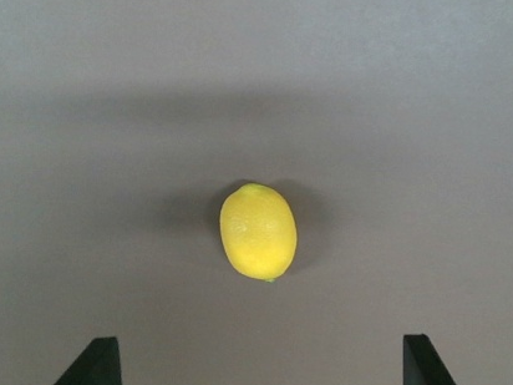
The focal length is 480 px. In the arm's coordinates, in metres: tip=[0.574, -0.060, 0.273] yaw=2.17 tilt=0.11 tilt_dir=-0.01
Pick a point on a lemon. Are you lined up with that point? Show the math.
Lemon: pixel (257, 229)
Going straight down, the gripper lands at: (299, 167)
Error right in the picture ≈ -0.029 m
Error up in the picture ≈ -0.031 m
Picture right, in the arm's axes = (cos(yaw), sin(yaw)) = (cos(2.17), sin(2.17)) = (-0.564, 0.826)
Picture up, in the arm's axes = (-sin(yaw), cos(yaw)) = (-0.826, -0.564)
Move = error right × picture right + error up × picture up = -0.029 × (-0.564, 0.826) + (-0.031) × (-0.826, -0.564) = (0.042, -0.006) m
New position = tip + move = (0.574, -0.060) + (0.042, -0.006) = (0.616, -0.066) m
Length of the move = √(0.042² + (-0.006)²) = 0.042 m
Lined up (within 0.02 m)? 0.042 ≥ 0.02, so no
